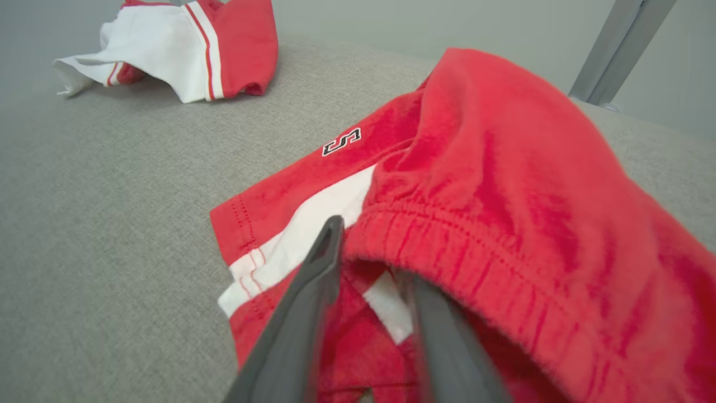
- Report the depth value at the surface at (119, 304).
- about 5.0 inches
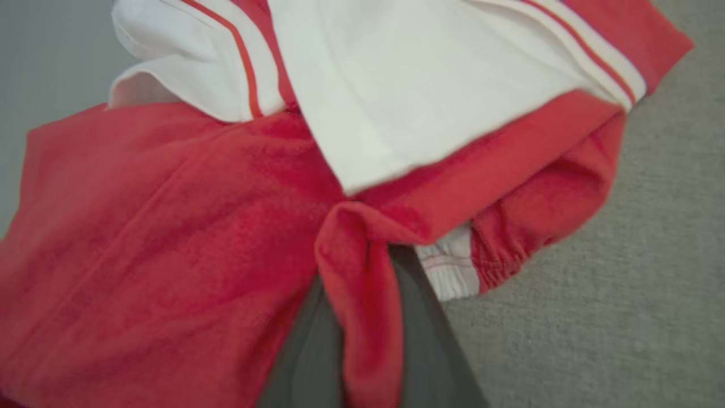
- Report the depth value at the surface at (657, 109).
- about 4.1 inches
